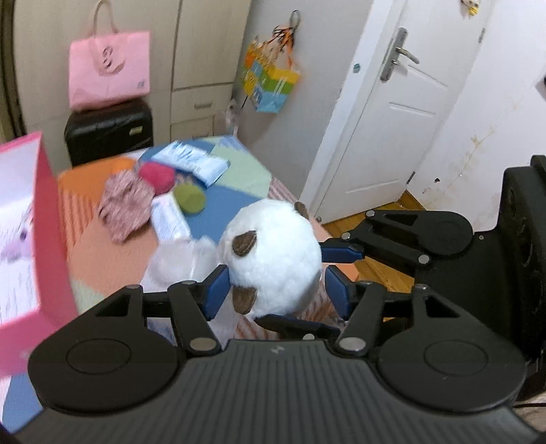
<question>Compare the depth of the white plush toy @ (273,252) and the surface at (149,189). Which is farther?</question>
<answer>the surface at (149,189)</answer>
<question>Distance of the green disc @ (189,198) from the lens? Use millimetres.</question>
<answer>338 mm</answer>
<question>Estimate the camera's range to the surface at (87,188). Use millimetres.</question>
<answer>328 mm</answer>
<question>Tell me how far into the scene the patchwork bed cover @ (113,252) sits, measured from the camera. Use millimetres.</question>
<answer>273 mm</answer>
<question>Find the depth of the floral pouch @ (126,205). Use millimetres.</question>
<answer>279 mm</answer>
